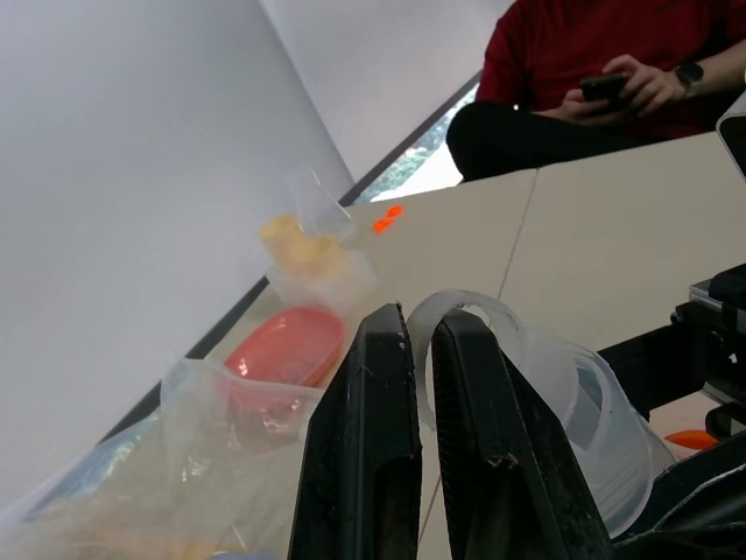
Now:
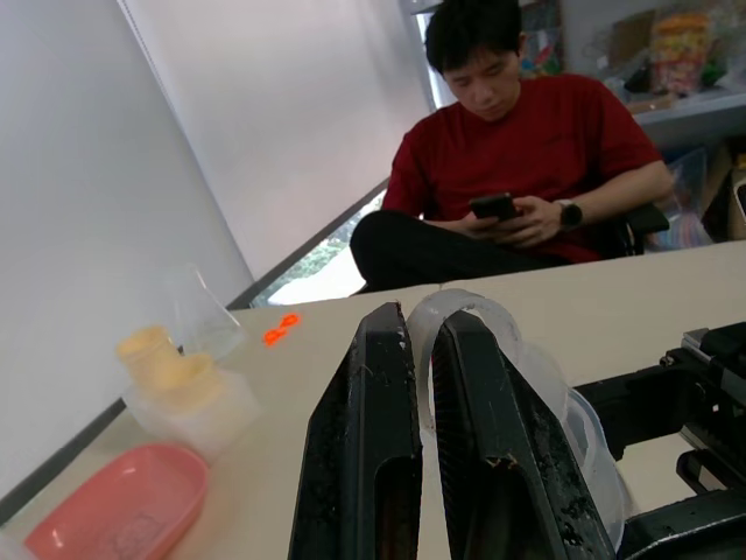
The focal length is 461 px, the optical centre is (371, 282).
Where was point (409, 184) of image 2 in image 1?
[503, 74]
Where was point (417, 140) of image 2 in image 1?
[512, 25]
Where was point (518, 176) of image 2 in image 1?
[624, 53]
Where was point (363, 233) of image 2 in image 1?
[456, 130]
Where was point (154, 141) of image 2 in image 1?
[258, 55]
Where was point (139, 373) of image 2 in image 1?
[279, 253]
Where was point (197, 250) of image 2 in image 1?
[304, 156]
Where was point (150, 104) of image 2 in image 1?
[251, 18]
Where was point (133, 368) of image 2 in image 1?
[274, 249]
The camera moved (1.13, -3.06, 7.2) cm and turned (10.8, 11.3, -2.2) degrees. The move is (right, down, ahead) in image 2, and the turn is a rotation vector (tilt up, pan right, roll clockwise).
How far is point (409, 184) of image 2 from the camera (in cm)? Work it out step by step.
Match in image 1: (503, 74)
Lens distortion: small
Corrected for the turn = (503, 74) rotated by (-10.8, -11.3, 2.2) degrees = (409, 180)
Shift in y = 180 − 184 = -4 px, too small to triangulate
Depth ≈ 112.5 cm
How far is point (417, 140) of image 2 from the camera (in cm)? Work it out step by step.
Match in image 1: (512, 25)
Lens distortion: small
Corrected for the turn = (512, 25) rotated by (-10.8, -11.3, 2.2) degrees = (417, 140)
Shift in x = 417 − 417 = 0 px, too small to triangulate
Depth ≈ 111.8 cm
